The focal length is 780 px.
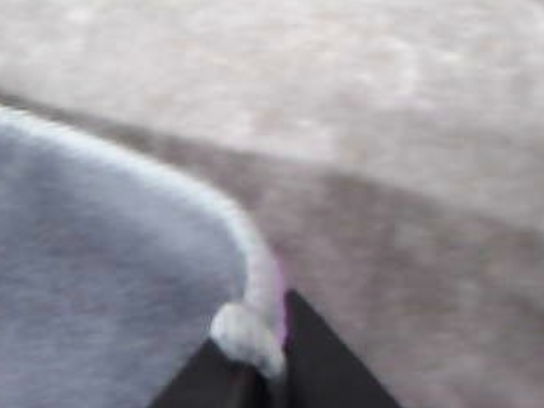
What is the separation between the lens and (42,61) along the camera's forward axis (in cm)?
18.9

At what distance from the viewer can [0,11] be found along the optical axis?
199 millimetres

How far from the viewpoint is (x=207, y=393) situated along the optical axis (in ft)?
0.309

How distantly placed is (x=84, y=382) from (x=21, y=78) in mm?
76

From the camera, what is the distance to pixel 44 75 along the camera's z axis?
0.188m

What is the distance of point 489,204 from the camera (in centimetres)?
13.2

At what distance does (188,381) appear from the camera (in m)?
0.097

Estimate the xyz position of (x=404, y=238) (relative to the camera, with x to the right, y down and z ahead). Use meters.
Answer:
(0.023, 0.006, 0.139)

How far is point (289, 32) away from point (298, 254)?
4.5 cm

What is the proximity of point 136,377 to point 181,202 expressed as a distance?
0.035m

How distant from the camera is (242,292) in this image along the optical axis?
0.133m

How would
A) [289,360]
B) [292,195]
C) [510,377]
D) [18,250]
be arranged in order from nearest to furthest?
[289,360]
[510,377]
[292,195]
[18,250]

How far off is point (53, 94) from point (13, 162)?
1.8 cm

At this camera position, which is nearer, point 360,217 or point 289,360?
point 289,360

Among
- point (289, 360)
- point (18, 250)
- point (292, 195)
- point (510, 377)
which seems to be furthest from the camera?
point (18, 250)

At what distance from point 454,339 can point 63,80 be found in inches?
4.25

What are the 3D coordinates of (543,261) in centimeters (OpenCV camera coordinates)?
(4.3, 0.9, 12.7)

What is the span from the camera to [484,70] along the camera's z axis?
13.6 centimetres

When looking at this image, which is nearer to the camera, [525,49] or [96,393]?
[525,49]

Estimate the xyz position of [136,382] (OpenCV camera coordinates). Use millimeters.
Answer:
(-26, 35, 157)

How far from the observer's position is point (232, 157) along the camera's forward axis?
159mm

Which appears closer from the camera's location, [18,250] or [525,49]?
[525,49]
